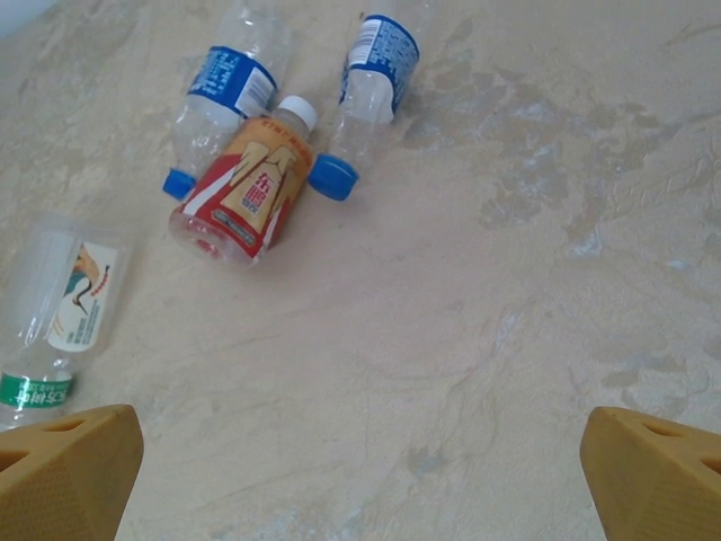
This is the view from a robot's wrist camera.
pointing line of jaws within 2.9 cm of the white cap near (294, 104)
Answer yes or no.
No
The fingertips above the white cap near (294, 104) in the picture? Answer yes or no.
No
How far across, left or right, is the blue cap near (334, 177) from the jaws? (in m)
left 0.019
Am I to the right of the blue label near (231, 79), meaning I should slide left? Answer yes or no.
Yes
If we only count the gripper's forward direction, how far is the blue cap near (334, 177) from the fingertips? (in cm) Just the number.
21.3
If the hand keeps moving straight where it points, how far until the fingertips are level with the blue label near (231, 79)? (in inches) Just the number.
10.7
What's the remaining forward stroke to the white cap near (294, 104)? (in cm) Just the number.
27.2
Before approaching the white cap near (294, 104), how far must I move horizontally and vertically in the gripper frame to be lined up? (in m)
left 0.050, up 0.034
